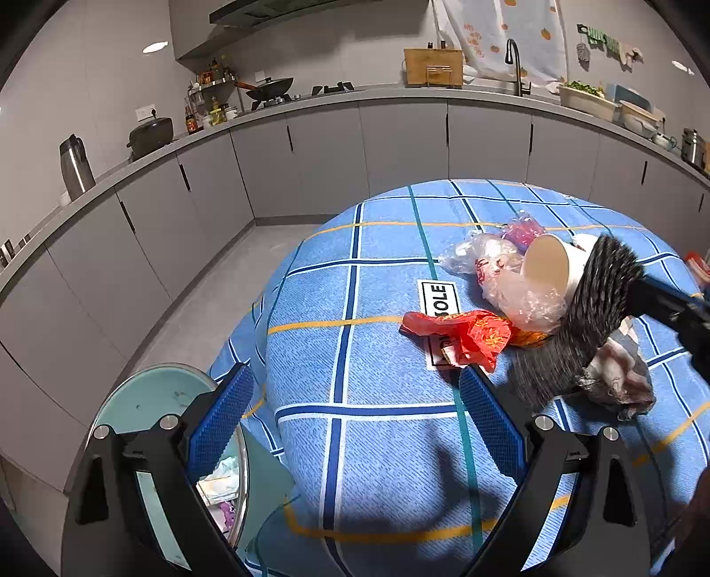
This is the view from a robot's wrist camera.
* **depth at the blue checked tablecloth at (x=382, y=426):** 15.2 cm
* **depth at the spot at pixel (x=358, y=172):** 139.6 cm
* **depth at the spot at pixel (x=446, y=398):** 16.4 cm
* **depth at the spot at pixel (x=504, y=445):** 6.7 cm
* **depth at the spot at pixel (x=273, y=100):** 137.3 cm
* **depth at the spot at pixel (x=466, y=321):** 16.8 cm
